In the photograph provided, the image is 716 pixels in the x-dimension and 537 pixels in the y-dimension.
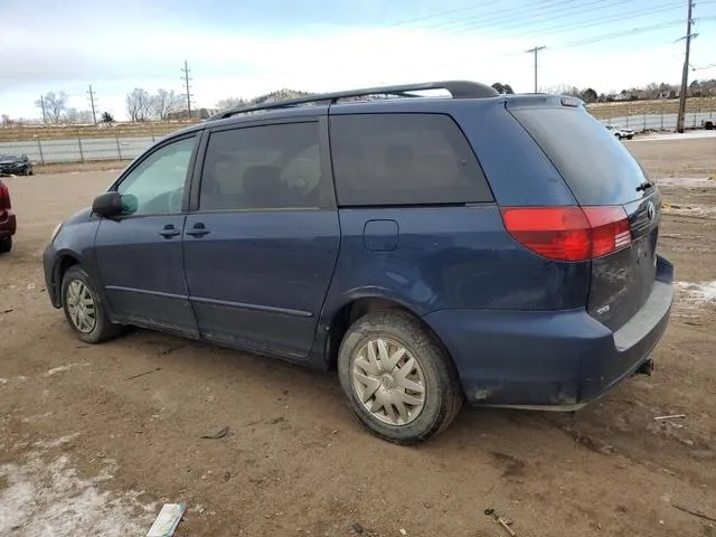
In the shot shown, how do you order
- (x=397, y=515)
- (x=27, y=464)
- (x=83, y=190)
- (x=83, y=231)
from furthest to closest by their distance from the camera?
(x=83, y=190)
(x=83, y=231)
(x=27, y=464)
(x=397, y=515)

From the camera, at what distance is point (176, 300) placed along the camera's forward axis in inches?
167

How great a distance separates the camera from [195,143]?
4.13 metres

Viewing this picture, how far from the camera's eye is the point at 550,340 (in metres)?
2.72

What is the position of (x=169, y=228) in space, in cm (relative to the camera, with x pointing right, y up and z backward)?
(-127, 27, -416)

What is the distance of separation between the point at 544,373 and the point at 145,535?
187cm

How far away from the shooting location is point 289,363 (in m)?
4.17

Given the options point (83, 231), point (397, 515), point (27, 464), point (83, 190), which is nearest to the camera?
point (397, 515)

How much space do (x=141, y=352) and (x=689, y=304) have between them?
15.1 feet

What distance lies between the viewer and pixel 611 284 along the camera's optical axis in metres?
2.87

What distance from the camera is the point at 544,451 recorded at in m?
3.15

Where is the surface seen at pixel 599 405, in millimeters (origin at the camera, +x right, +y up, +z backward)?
(1407, -800, -3600)

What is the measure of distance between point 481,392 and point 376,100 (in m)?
1.66

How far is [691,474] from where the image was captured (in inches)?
114

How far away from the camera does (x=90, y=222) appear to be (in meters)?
4.93

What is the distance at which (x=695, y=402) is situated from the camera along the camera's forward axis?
3584 mm

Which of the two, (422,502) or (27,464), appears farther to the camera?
(27,464)

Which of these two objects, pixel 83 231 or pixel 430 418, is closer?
pixel 430 418

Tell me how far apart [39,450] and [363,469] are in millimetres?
1824

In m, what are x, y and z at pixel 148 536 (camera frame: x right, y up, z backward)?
(-0.89, -1.13, -2.61)

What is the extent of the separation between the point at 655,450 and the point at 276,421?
2037 mm

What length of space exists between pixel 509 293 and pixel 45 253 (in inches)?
169

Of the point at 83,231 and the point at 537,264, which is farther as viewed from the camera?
the point at 83,231
